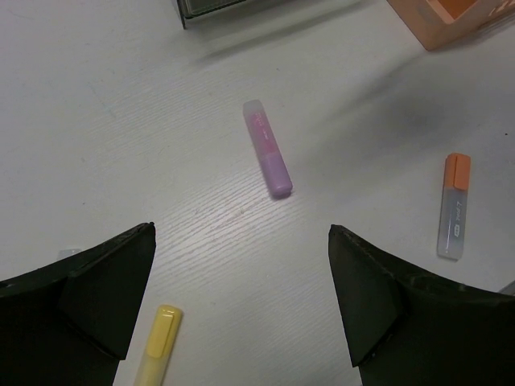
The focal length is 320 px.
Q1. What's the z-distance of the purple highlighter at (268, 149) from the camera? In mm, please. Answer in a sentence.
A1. I'd say 345 millimetres.

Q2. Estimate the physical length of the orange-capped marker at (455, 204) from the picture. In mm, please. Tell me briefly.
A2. Looks like 117 millimetres.

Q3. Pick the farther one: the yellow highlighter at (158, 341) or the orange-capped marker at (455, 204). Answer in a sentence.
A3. My answer is the orange-capped marker.

